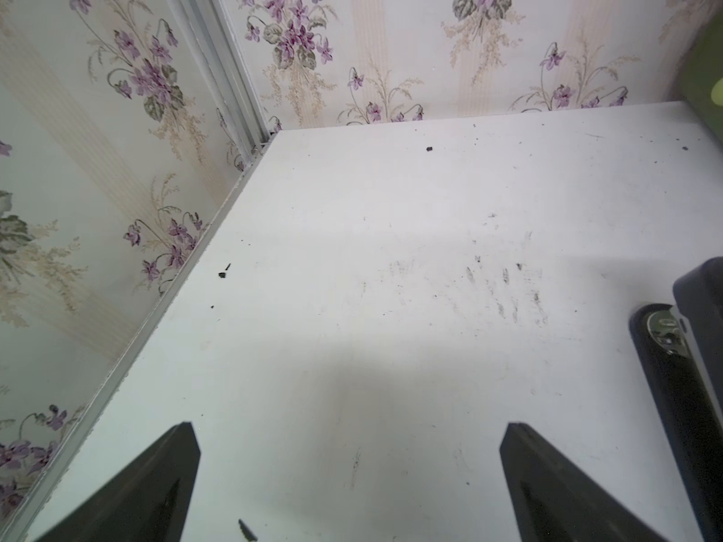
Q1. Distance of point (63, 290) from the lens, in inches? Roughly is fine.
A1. 10 inches.

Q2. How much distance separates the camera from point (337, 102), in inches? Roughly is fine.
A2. 16 inches.

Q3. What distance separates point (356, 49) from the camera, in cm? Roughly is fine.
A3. 37 centimeters.

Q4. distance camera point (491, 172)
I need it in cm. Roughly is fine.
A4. 30 centimeters.

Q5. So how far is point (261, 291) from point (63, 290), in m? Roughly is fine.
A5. 0.16 meters.

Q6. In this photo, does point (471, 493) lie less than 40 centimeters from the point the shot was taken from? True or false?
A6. True.

